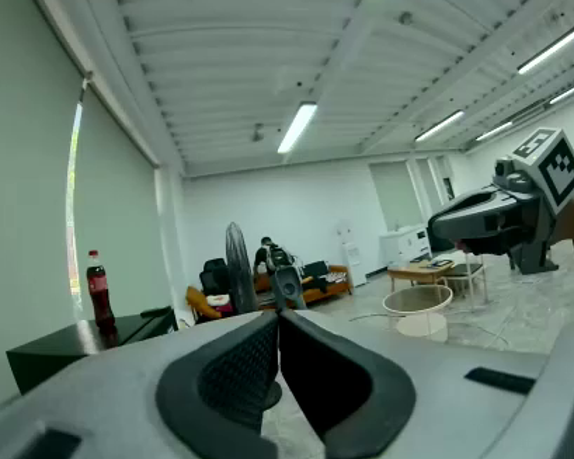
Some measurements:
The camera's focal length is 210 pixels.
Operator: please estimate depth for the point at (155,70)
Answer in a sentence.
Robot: The depth is 1.40 m.
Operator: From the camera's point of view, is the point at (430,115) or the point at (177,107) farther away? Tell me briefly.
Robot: the point at (430,115)
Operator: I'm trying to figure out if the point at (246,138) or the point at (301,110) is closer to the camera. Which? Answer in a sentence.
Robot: The point at (301,110) sits closer.
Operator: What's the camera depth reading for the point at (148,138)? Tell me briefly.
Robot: Roughly 1.96 m from the viewpoint.
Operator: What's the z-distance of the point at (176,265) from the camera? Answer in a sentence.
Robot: The camera is 2.58 m from the point at (176,265).
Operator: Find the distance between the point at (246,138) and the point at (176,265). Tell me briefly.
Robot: 2.19 m
